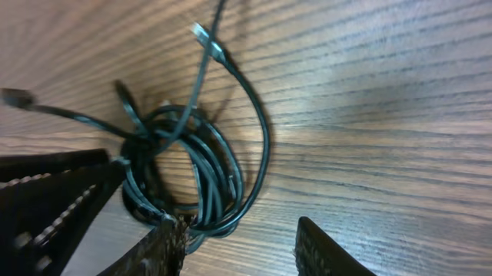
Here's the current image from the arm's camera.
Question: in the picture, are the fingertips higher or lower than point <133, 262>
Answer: higher

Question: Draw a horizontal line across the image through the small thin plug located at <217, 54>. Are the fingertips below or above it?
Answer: below

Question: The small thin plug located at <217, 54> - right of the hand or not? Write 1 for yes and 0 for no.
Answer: 0

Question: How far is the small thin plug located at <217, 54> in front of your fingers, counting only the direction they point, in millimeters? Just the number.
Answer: 110

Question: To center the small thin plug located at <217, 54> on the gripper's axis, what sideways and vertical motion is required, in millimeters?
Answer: left: 19 / up: 52

